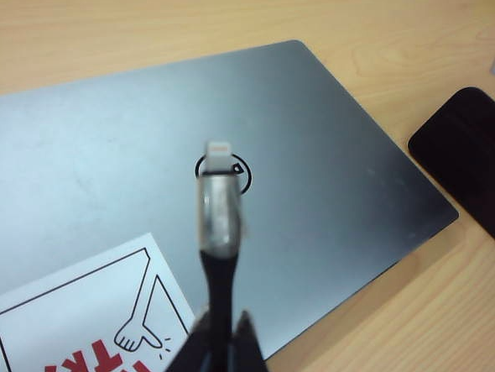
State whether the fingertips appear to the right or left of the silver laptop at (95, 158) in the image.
right
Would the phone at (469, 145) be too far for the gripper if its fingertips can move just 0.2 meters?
yes
